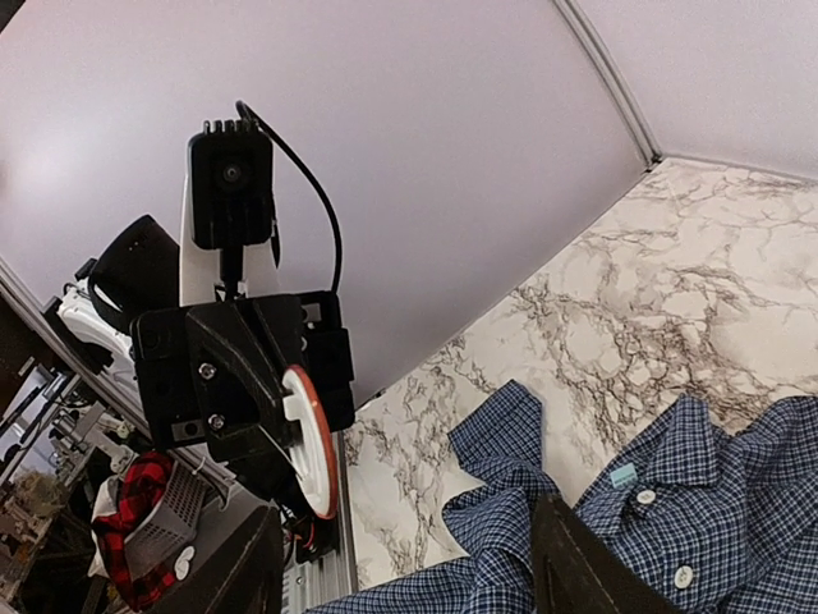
What is the remaining forward travel for the fingers to reach the white button at pixel (683, 578) (centimeters)? Reply in plain English. The fingertips would come level with the white button at pixel (683, 578) after a forward move of 2.6 cm.
In the gripper's frame of reference, is the white button at pixel (683, 578) up or down from the jaws' axis, and how much (centimeters)? Reply in plain English. In the gripper's frame, the white button at pixel (683, 578) sits relative to its pointing line, up or down, at 11.9 cm down.
left or right of the jaws: the white button at pixel (683, 578)
Reply in plain English. To line up with the white button at pixel (683, 578), the gripper must shift right.
